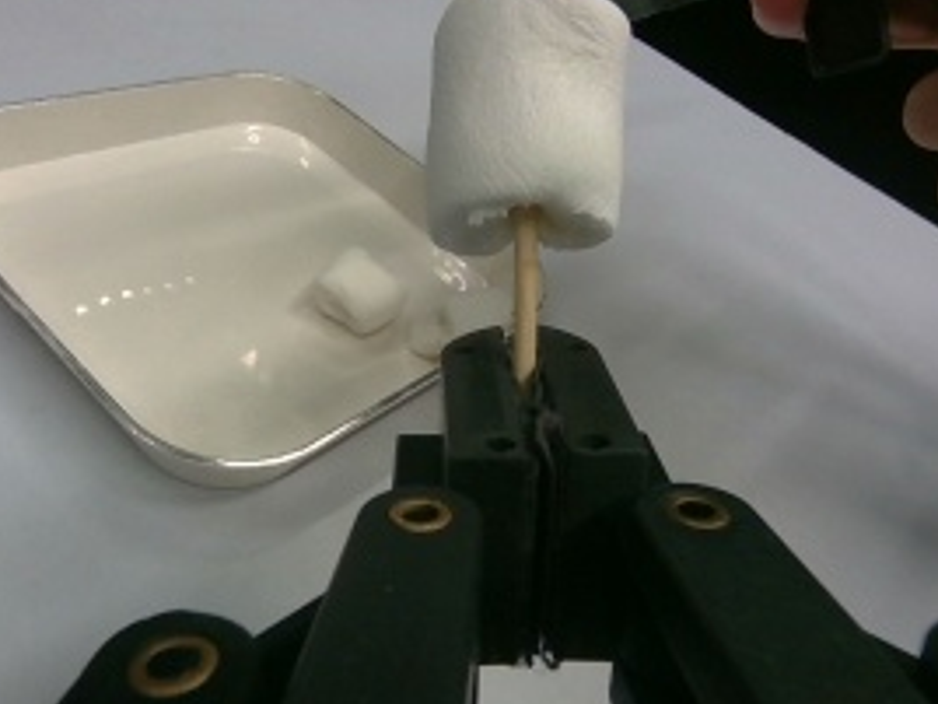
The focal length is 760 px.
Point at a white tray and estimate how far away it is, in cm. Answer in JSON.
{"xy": [155, 204], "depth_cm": 24.6}
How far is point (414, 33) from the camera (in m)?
0.415
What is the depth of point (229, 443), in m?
0.191
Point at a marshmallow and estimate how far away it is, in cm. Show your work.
Location: (530, 33)
Endpoints: (433, 110), (622, 119)
Size in the image = √((622 − 433)² + (119 − 110)²) = 189 px
Actual size ≈ 2.9 cm
Distance from the camera = focal length × actual size ÷ size in the image = 760 × 2.9 ÷ 189 = 11.7 cm
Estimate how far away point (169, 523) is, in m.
0.172
